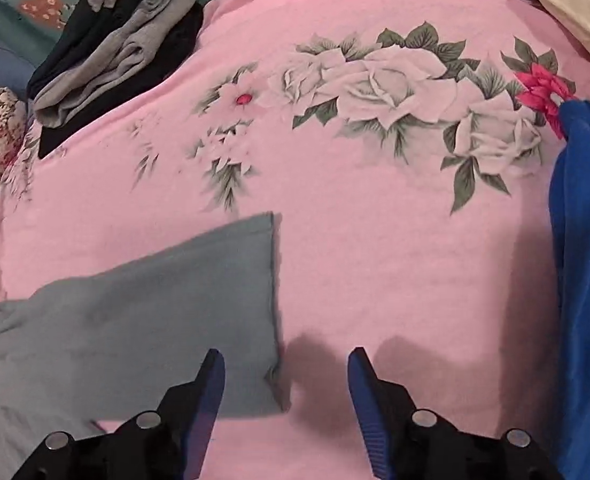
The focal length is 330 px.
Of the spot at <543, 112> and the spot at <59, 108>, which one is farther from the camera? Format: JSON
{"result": "spot at <59, 108>"}
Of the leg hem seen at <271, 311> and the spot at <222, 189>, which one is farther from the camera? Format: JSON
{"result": "spot at <222, 189>"}
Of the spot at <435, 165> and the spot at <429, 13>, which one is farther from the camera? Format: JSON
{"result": "spot at <429, 13>"}
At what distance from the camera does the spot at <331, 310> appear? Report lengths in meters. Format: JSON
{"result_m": 0.154}
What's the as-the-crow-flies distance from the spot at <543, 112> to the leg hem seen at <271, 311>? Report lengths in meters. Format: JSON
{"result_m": 0.229}
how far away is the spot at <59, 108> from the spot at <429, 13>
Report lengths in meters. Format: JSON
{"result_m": 0.471}
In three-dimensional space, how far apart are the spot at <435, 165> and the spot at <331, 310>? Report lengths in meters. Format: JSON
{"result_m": 0.103}
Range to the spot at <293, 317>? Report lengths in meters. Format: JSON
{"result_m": 0.158}
